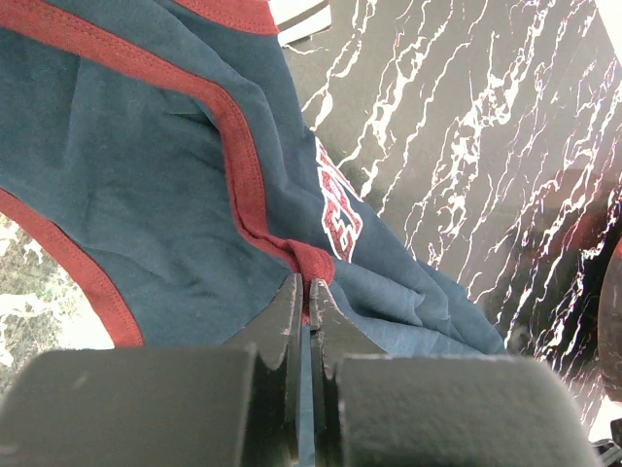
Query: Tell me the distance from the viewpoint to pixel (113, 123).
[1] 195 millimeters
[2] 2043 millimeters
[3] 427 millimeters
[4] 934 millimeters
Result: 1
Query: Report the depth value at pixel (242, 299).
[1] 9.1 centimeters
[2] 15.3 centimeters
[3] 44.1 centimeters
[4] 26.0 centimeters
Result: 4
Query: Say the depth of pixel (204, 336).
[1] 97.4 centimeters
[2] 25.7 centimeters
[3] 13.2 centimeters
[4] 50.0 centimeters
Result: 2
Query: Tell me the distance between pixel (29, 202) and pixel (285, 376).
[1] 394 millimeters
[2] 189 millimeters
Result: 2
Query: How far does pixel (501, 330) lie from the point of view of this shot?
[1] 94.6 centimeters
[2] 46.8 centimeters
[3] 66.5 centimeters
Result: 2
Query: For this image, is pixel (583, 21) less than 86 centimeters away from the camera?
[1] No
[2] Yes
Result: 2
